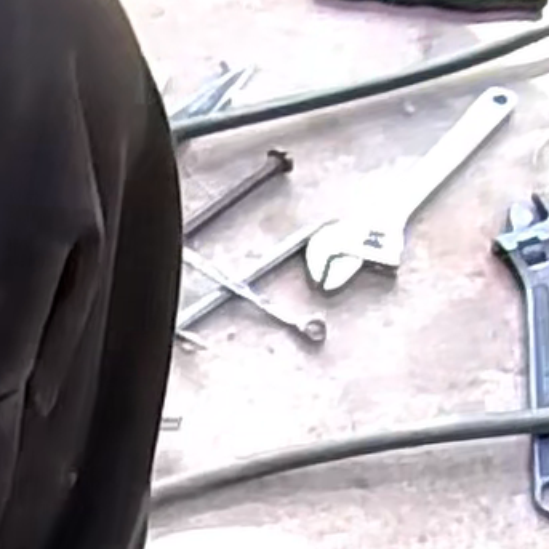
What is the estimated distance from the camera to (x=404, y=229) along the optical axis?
2.732 feet

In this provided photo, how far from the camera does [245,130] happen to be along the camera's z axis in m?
0.878

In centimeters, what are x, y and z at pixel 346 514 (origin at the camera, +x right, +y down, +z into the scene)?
(4.5, 15.2, 71.6)

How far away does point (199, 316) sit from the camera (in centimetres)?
78.6

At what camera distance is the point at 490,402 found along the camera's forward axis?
2.514 feet

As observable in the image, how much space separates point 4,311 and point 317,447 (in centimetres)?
43.6

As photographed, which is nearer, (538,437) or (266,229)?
(538,437)

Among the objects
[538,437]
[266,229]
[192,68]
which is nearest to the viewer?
[538,437]

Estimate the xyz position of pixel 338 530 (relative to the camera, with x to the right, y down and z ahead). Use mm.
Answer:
(40, 161, 711)

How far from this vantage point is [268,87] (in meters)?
0.908

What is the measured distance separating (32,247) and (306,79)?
24.38 inches

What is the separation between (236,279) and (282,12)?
11.18 inches

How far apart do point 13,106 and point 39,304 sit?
5.8 centimetres

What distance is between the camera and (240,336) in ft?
2.572

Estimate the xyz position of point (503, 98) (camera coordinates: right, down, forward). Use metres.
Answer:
(0.185, -0.142, 0.917)

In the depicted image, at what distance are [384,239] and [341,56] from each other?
186 mm

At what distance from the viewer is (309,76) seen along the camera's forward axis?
914 millimetres

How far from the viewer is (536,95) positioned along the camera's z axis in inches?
36.41

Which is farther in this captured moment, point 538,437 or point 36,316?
point 538,437

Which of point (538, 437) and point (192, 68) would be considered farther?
point (192, 68)

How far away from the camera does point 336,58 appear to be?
92.6cm

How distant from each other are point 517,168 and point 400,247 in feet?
0.404

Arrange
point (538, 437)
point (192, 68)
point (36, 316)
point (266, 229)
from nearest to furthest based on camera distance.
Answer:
1. point (36, 316)
2. point (538, 437)
3. point (266, 229)
4. point (192, 68)
